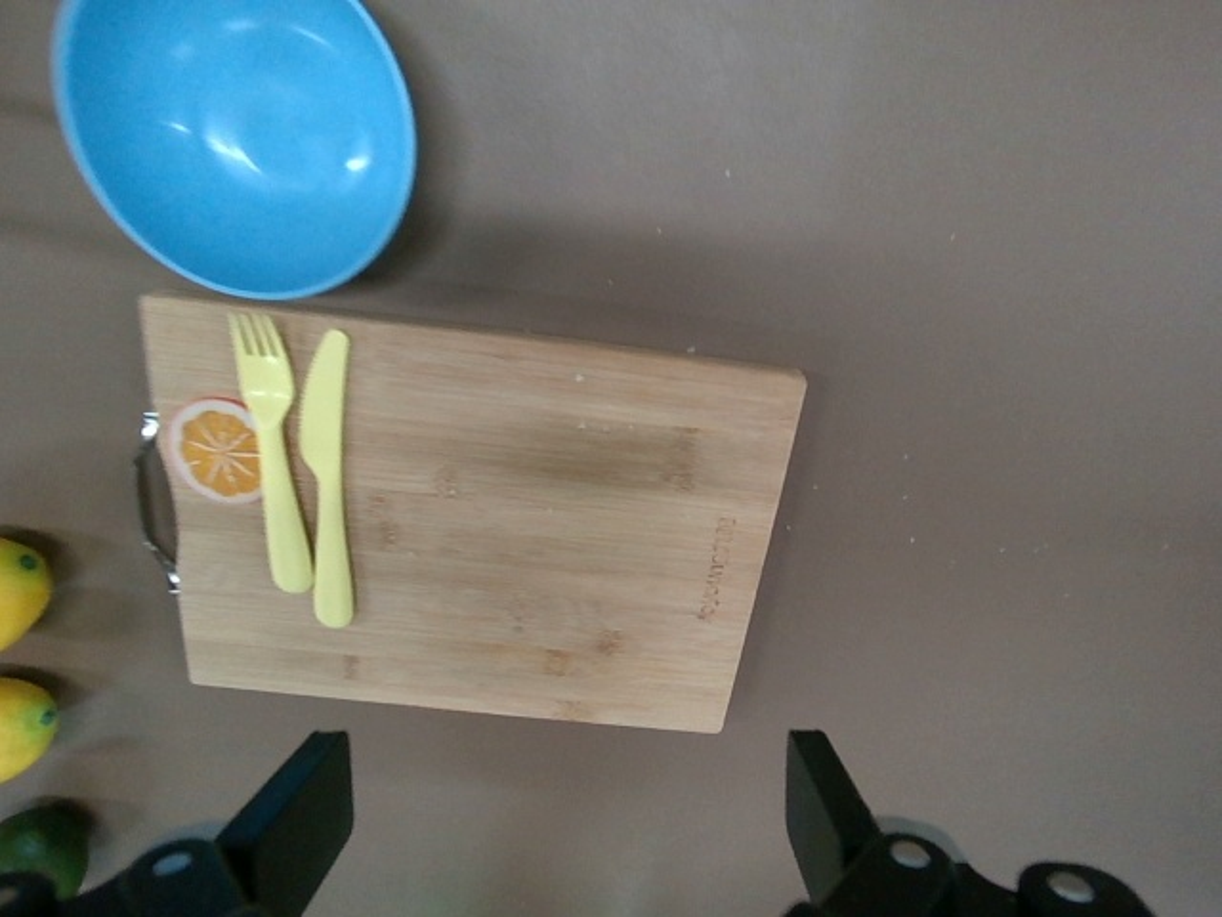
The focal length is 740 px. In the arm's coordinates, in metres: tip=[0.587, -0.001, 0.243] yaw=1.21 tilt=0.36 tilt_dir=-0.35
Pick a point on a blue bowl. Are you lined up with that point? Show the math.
Blue bowl: pixel (239, 132)
Going straight down, the gripper lands at: (592, 391)
Offset right in the image: about -0.151 m
Offset up in the image: about 0.125 m
Image right, in the arm's axes = (cos(yaw), sin(yaw)) = (cos(1.21), sin(1.21)) = (0.353, 0.936)
Image up, in the arm's axes = (-sin(yaw), cos(yaw)) = (-0.936, 0.353)
Move = offset right * image right + offset up * image up = -0.151 * (0.353, 0.936) + 0.125 * (-0.936, 0.353) = (-0.170, -0.097) m
Target = tip + move = (0.587, -0.001) + (-0.170, -0.097) = (0.417, -0.098) m
Length of the move = sqrt((-0.170)^2 + (-0.097)^2) = 0.196 m
Lined up (within 0.02 m)? 0.196 >= 0.02, so no
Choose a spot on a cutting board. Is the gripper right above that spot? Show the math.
Cutting board: pixel (562, 501)
Going straight down, the gripper lands at: (592, 391)
Offset right in the image: about -0.018 m
Offset up in the image: about -0.061 m
Image right, in the arm's axes = (cos(yaw), sin(yaw)) = (cos(1.21), sin(1.21)) = (0.353, 0.936)
Image up, in the arm's axes = (-sin(yaw), cos(yaw)) = (-0.936, 0.353)
Move = offset right * image right + offset up * image up = -0.018 * (0.353, 0.936) + (-0.061) * (-0.936, 0.353) = (0.051, -0.038) m
Target = tip + move = (0.587, -0.001) + (0.051, -0.038) = (0.638, -0.039) m
Length of the move = sqrt(0.051^2 + (-0.038)^2) = 0.064 m
Lined up (within 0.02 m)? 0.064 >= 0.02, so no
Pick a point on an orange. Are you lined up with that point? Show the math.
Orange: pixel (214, 444)
Going straight down, the gripper lands at: (592, 391)
Offset right in the image: about -0.195 m
Offset up in the image: about -0.020 m
Image right, in the arm's axes = (cos(yaw), sin(yaw)) = (cos(1.21), sin(1.21)) = (0.353, 0.936)
Image up, in the arm's axes = (-sin(yaw), cos(yaw)) = (-0.936, 0.353)
Move = offset right * image right + offset up * image up = -0.195 * (0.353, 0.936) + (-0.020) * (-0.936, 0.353) = (-0.050, -0.190) m
Target = tip + move = (0.587, -0.001) + (-0.050, -0.190) = (0.537, -0.191) m
Length of the move = sqrt((-0.050)^2 + (-0.190)^2) = 0.196 m
Lined up (within 0.02 m)? 0.196 >= 0.02, so no
